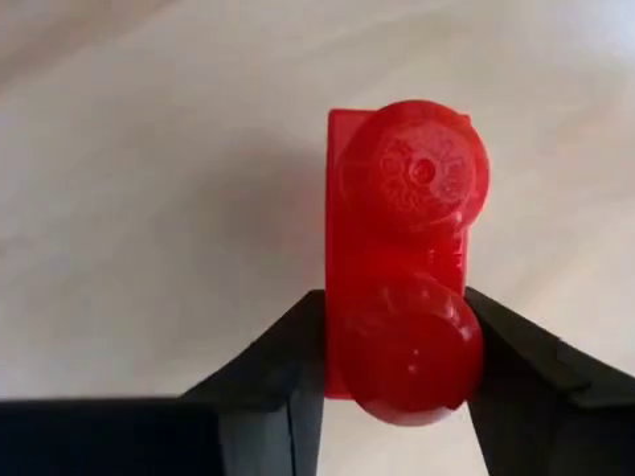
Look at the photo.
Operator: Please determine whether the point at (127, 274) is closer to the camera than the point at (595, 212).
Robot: Yes.
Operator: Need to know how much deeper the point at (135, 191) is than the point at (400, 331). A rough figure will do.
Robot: 2 in.
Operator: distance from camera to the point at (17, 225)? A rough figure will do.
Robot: It's 4 in away.
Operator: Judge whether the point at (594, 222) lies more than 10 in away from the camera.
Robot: No.
